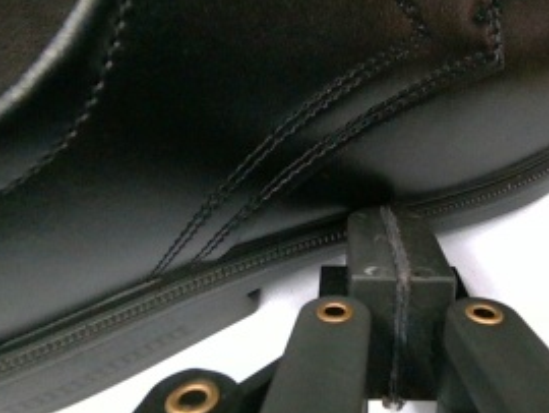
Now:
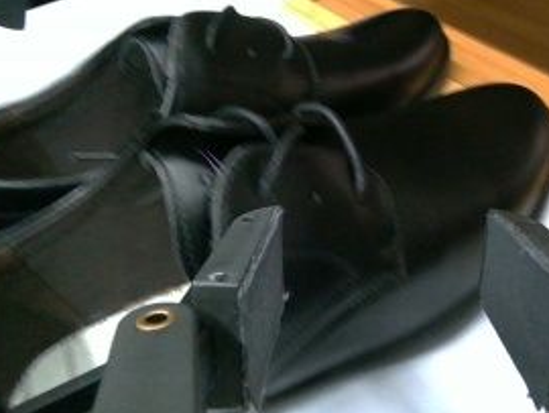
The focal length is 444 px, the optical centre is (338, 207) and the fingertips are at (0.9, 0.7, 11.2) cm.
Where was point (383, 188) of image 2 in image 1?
out of view
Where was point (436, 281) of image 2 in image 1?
[541, 96]
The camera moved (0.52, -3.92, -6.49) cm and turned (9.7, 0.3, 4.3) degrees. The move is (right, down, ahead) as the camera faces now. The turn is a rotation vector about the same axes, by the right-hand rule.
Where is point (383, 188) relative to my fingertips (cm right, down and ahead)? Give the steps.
Same point in image 1: out of view, so can't triangulate
Estimated depth: about 17.2 cm
Right of the camera = (x - centre x) * depth / focal length = (383 - 338) * 17.2 / 444 = 1.7 cm
Down from the camera = (y - centre y) * depth / focal length = (188 - 207) * 17.2 / 444 = -0.7 cm
Offset = (right, down, depth) - fingertips = (1.7, -0.7, 17.2) - (0.9, 0.7, 11.2) = (0.8, -1.4, 6.0) cm
Would the fingertips close on that exact spot? no
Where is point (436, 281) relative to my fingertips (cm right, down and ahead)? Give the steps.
Same point in image 1: (541, 96)
Lens distortion: small
Corrected for the turn = (541, 96) rotated by (-9.7, -0.3, -4.3) degrees = (526, 159)
Disparity in y = 159 - 281 = -122 px
Pixels from centre = 159 - 207 = -48 px
Depth = (focal length * move down - pixels from centre * move ahead) / disparity = (444 * (-3.92) - (-48) * (-6.49)) / (-122) = (-1740.48 - 311.52) / (-122) = -2052 / (-122) = 16.8 cm
Right of the camera = (x - centre x) * depth / focal length = (436 - 338) * 16.8 / 444 = 3.7 cm
Down from the camera = (y - centre y) * depth / focal length = (281 - 207) * 16.8 / 444 = 2.8 cm
Offset = (right, down, depth) - fingertips = (3.7, 2.8, 16.8) - (0.9, 0.7, 11.2) = (2.8, 2.1, 5.6) cm
Would the fingertips close on that exact spot? no
